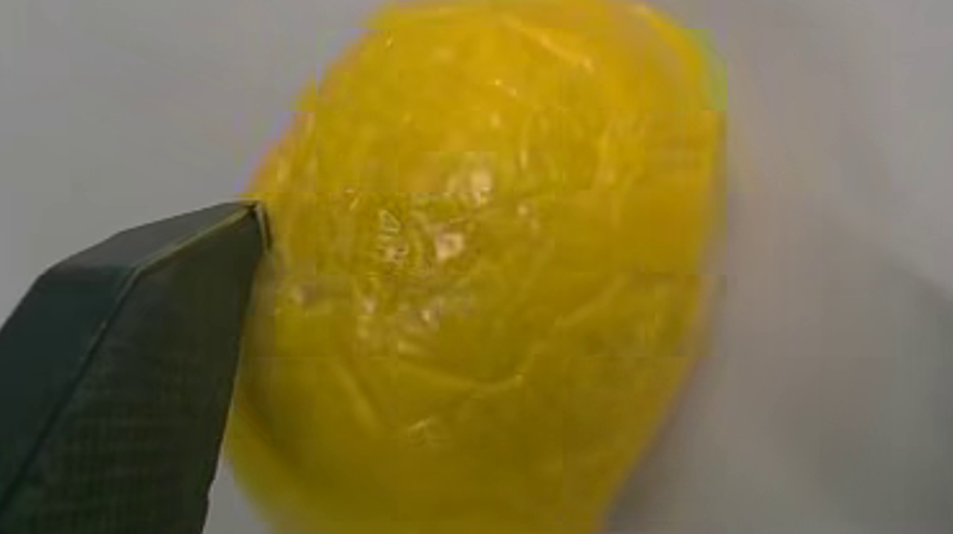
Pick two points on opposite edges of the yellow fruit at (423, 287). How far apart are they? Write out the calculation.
Physical span ≈ 4.6 cm
Edges: (263, 274), (701, 310)
Span in the image = √((701 - 263)² + (310 - 274)²) = 439 px
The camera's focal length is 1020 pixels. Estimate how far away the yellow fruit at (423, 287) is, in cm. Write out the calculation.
Depth = focal length × physical span / span in the image = 1020 × 4.6 / 439 = 10.7 cm
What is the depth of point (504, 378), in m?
0.098
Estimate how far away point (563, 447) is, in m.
0.101
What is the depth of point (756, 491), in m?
0.126
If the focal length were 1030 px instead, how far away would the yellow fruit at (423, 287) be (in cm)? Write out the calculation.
Depth = focal length × physical span / span in the image = 1030 × 4.6 / 439 = 10.8 cm
